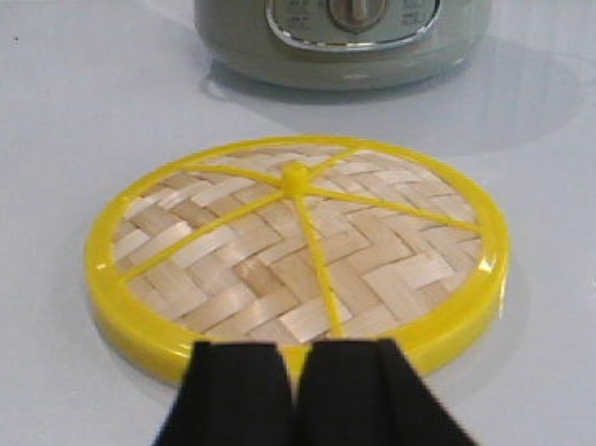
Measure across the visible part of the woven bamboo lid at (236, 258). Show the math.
Physical size ≈ 21.2 cm
Edges: (85, 263), (506, 251)
Apparent size = √((506 − 85)² + (263 − 251)²) = 421 px
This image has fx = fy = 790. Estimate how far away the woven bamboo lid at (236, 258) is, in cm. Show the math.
Depth = focal length × physical size / apparent size = 790 × 21.2 / 421 = 39.8 cm
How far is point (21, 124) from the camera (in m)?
0.594
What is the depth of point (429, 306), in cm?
35.8
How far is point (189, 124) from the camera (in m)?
0.585
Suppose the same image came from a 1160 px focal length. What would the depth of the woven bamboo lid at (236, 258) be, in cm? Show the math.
Depth = focal length × physical size / apparent size = 1160 × 21.2 / 421 = 58.4 cm
